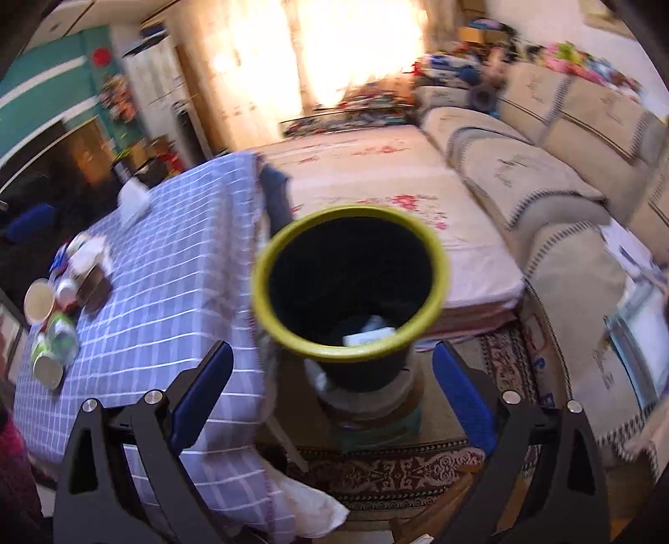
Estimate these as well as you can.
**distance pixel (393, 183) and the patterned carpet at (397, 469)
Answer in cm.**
131.7 cm.

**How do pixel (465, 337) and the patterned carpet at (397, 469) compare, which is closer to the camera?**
The patterned carpet at (397, 469).

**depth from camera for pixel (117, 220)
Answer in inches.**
17.0 in.

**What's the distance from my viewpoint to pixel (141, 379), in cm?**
18.0 cm.

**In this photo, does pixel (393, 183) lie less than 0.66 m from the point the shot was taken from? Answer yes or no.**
No.

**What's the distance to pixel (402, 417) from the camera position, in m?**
0.461 m.

